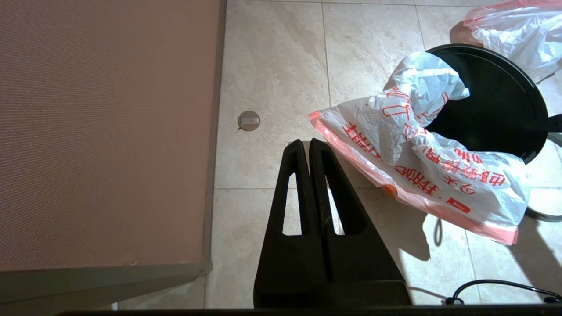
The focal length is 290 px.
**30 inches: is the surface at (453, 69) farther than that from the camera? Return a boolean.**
False

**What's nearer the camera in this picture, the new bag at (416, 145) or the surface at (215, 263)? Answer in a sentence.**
The new bag at (416, 145) is in front.

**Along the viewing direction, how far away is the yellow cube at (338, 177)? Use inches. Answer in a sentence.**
I don't see the yellow cube anywhere in the frame.

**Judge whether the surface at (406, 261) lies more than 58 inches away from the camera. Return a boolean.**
False

